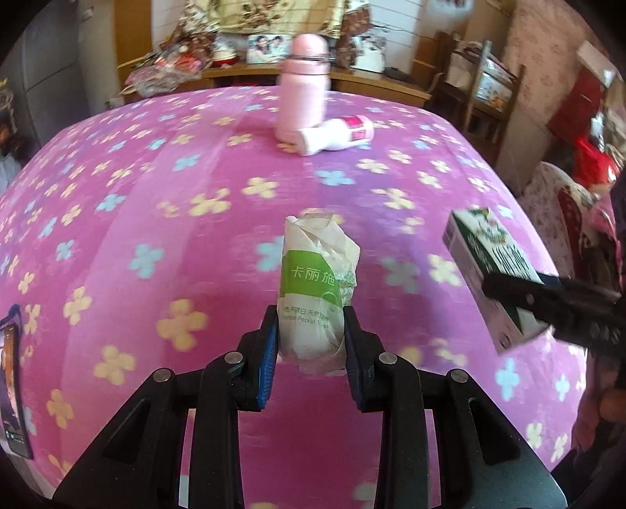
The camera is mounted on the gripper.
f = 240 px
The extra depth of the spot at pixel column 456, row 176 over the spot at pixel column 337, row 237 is 8.7 in.
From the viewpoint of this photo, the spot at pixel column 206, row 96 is 19.2 in away.
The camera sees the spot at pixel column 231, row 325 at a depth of 6.5 in.
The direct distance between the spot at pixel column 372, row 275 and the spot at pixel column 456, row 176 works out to 11.3 in.
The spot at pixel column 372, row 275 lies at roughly 8.1 in from the camera.
